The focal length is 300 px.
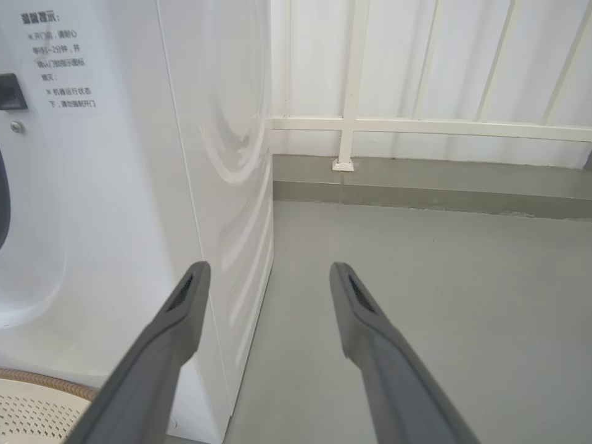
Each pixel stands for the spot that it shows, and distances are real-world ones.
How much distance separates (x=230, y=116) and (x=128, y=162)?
7.36 inches

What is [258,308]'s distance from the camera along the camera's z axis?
62.1 centimetres

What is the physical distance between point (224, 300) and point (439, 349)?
462mm

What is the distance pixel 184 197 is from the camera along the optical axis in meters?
0.23

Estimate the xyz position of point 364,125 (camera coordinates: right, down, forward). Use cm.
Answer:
(23.5, -33.9, 113.2)

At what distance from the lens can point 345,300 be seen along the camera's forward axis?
92mm

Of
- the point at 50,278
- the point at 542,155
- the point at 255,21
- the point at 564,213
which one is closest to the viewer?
the point at 50,278

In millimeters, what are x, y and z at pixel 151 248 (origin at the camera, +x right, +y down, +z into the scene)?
(-105, 19, 209)

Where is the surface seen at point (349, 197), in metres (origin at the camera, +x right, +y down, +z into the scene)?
(0.180, -0.085, 1.088)

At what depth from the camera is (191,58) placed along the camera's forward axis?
0.23 meters

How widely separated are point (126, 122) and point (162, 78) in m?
0.04

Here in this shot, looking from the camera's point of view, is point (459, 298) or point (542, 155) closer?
point (459, 298)

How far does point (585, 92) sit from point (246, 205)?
1269 millimetres

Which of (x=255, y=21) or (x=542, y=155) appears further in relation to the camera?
(x=542, y=155)

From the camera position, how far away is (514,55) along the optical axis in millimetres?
1048

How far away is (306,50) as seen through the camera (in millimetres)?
1084

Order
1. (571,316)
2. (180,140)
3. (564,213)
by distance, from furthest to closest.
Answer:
1. (564,213)
2. (571,316)
3. (180,140)

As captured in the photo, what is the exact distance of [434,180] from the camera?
110.3cm

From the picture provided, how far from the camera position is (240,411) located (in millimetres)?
463

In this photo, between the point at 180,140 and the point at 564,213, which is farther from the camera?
the point at 564,213

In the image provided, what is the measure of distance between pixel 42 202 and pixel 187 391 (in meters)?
0.24

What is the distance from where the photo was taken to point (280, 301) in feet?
2.24

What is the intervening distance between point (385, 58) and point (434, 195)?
493 millimetres
